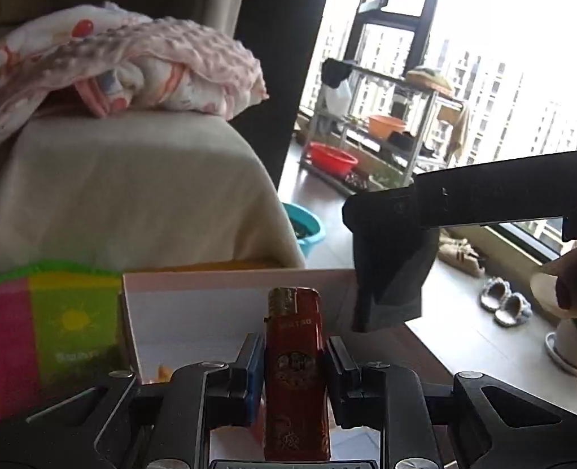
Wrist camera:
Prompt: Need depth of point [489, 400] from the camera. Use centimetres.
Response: 8.2

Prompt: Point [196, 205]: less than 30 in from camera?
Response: yes

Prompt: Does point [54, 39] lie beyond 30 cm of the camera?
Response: yes

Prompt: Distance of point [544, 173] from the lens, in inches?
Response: 4.1

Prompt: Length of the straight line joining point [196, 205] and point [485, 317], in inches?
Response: 61.3

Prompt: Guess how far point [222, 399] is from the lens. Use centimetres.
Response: 9.4

